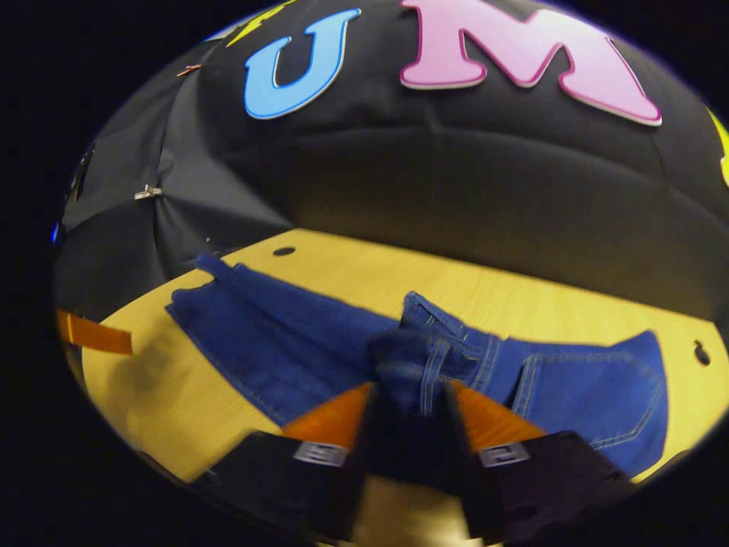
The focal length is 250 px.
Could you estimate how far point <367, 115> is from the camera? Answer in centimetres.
It's about 33.8 centimetres away.
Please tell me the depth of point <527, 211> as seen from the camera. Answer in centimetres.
Point <527, 211> sits about 28.4 centimetres away.
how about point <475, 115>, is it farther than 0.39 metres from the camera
no
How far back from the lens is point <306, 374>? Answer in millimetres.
Roughly 227 millimetres from the viewpoint.
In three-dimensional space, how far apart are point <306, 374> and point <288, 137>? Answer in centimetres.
Straight line: 54.4 centimetres.
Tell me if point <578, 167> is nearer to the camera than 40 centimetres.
yes
